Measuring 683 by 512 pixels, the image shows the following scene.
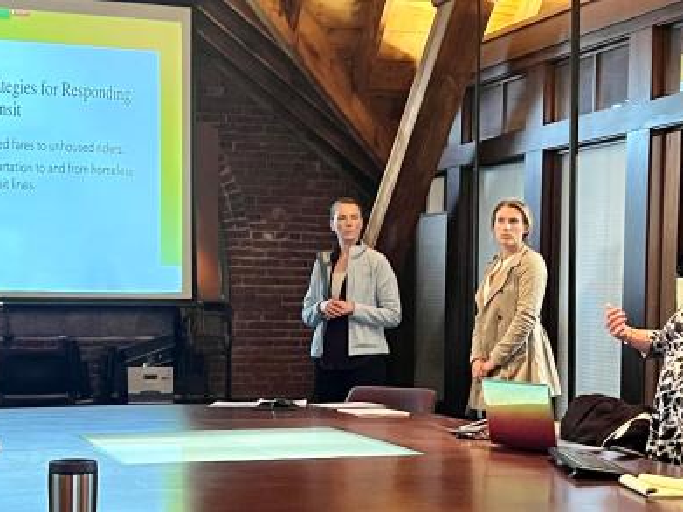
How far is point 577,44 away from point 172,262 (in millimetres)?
2571

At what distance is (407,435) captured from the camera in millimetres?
2917

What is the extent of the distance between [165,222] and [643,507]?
15.2 ft

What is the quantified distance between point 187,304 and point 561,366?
7.31ft

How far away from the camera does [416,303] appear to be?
7.07m

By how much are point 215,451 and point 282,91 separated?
494cm

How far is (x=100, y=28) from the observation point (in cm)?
616

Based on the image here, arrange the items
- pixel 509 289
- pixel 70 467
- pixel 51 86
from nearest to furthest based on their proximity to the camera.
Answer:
pixel 70 467 < pixel 509 289 < pixel 51 86

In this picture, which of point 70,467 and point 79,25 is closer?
point 70,467

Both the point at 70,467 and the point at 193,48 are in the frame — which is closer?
the point at 70,467

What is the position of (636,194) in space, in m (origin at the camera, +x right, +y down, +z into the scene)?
(1.34, -0.28, 5.21)

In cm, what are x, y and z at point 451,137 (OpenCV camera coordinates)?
(67, -73, 691)

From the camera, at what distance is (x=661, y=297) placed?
5173 millimetres

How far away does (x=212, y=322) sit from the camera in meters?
6.92

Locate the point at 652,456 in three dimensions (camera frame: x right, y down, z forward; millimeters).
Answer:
(809, 524, 2979)

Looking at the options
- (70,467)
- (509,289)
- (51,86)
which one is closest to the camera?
(70,467)

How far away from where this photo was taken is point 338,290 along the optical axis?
5.35 meters

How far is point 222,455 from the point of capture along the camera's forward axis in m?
2.49

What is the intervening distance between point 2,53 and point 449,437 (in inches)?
160

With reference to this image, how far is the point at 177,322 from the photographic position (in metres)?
6.88

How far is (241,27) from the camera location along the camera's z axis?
701 cm

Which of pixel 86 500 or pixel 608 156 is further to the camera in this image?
pixel 608 156

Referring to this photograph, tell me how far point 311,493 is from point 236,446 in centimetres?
65
